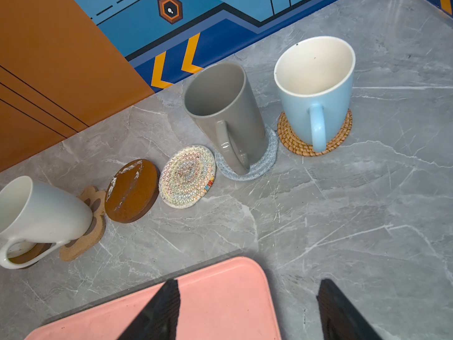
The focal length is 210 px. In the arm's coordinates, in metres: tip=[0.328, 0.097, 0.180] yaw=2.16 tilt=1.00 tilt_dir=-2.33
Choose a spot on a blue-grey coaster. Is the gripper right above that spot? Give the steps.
Blue-grey coaster: at (260, 168)
Where the gripper would land: (299, 289)
Offset right in the image ≈ -0.039 m
Offset up in the image ≈ 0.148 m
Image right, in the arm's axes = (cos(yaw), sin(yaw)) = (cos(2.16), sin(2.16)) = (-0.556, 0.831)
Image up, in the arm's axes = (-sin(yaw), cos(yaw)) = (-0.831, -0.556)
Move = offset right * image right + offset up * image up = -0.039 * (-0.556, 0.831) + 0.148 * (-0.831, -0.556) = (-0.101, -0.115) m
New position = tip + move = (0.328, 0.097) + (-0.101, -0.115) = (0.227, -0.018) m
Distance to move = sqrt((-0.101)^2 + (-0.115)^2) = 0.153 m
Lined up (within 0.02 m)? 0.153 >= 0.02, so no
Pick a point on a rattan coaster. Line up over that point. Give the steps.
Rattan coaster: at (187, 178)
Where the gripper would land: (299, 289)
Offset right in the image ≈ -0.163 m
Offset up in the image ≈ 0.151 m
Image right, in the arm's axes = (cos(yaw), sin(yaw)) = (cos(2.16), sin(2.16)) = (-0.556, 0.831)
Image up, in the arm's axes = (-sin(yaw), cos(yaw)) = (-0.831, -0.556)
Move = offset right * image right + offset up * image up = -0.163 * (-0.556, 0.831) + 0.151 * (-0.831, -0.556) = (-0.035, -0.219) m
New position = tip + move = (0.328, 0.097) + (-0.035, -0.219) = (0.293, -0.122) m
Distance to move = sqrt((-0.035)^2 + (-0.219)^2) = 0.222 m
Already lined up (within 0.02 m)? 0.222 >= 0.02, so no
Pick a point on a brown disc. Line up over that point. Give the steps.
Brown disc: at (132, 189)
Where the gripper would land: (299, 289)
Offset right in the image ≈ -0.267 m
Offset up in the image ≈ 0.147 m
Image right, in the arm's axes = (cos(yaw), sin(yaw)) = (cos(2.16), sin(2.16)) = (-0.556, 0.831)
Image up, in the arm's axes = (-sin(yaw), cos(yaw)) = (-0.831, -0.556)
Move = offset right * image right + offset up * image up = -0.267 * (-0.556, 0.831) + 0.147 * (-0.831, -0.556) = (0.026, -0.304) m
New position = tip + move = (0.328, 0.097) + (0.026, -0.304) = (0.354, -0.207) m
Distance to move = sqrt(0.026^2 + (-0.304)^2) = 0.305 m
Already lined up (within 0.02 m)? 0.305 >= 0.02, so no
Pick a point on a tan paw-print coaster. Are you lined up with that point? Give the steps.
Tan paw-print coaster: at (93, 196)
Where the gripper would land: (299, 289)
Offset right in the image ≈ -0.365 m
Offset up in the image ≈ 0.148 m
Image right, in the arm's axes = (cos(yaw), sin(yaw)) = (cos(2.16), sin(2.16)) = (-0.556, 0.831)
Image up, in the arm's axes = (-sin(yaw), cos(yaw)) = (-0.831, -0.556)
Move = offset right * image right + offset up * image up = -0.365 * (-0.556, 0.831) + 0.148 * (-0.831, -0.556) = (0.080, -0.386) m
New position = tip + move = (0.328, 0.097) + (0.080, -0.386) = (0.408, -0.289) m
Distance to move = sqrt(0.080^2 + (-0.386)^2) = 0.394 m
Lined up (within 0.02 m)? 0.394 >= 0.02, so no
